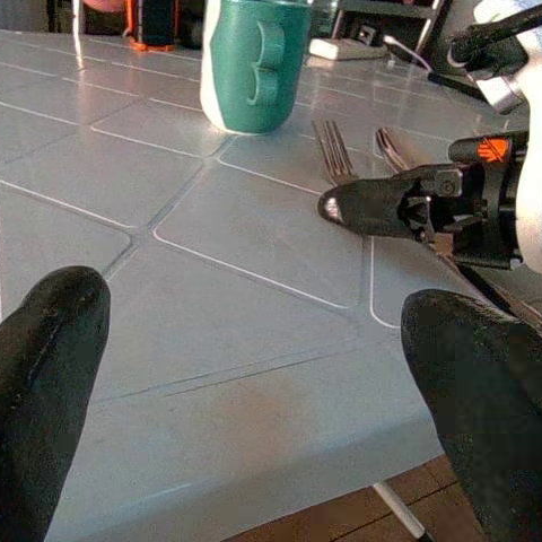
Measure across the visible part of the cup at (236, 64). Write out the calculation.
Actual span ≈ 7.4 cm
Edges: (202, 63), (300, 68)
Apparent span = √((300 - 202)² + (68 - 63)²) = 98 px
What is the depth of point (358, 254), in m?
0.23
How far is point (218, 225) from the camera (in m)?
0.24
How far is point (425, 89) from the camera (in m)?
0.63
